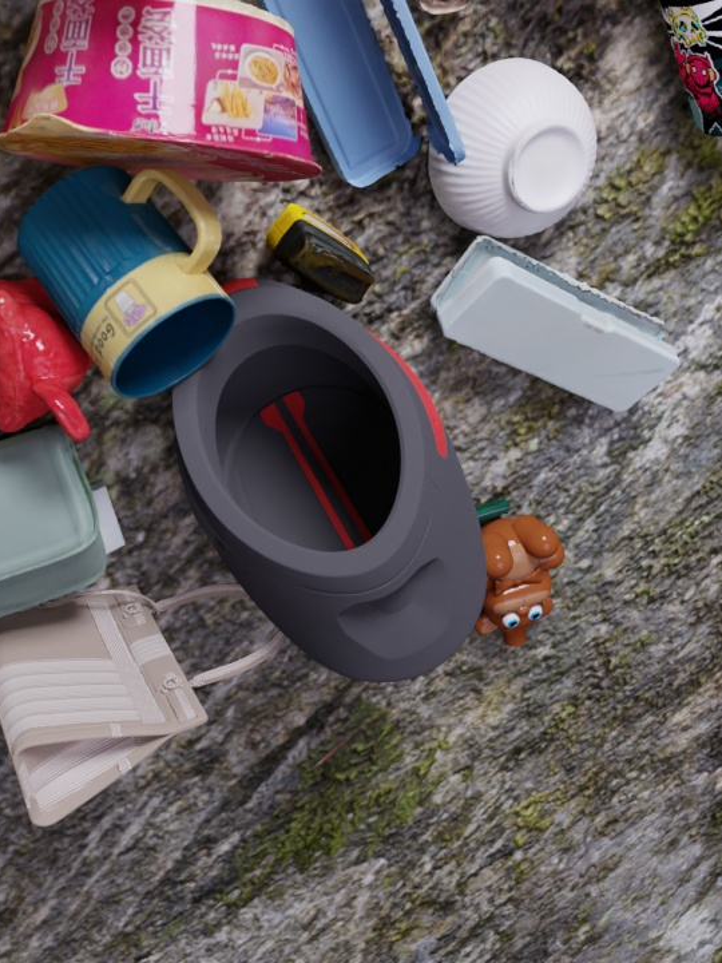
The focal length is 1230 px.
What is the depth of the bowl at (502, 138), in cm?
81.1
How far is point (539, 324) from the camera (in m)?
0.852
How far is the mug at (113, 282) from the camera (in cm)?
68.4
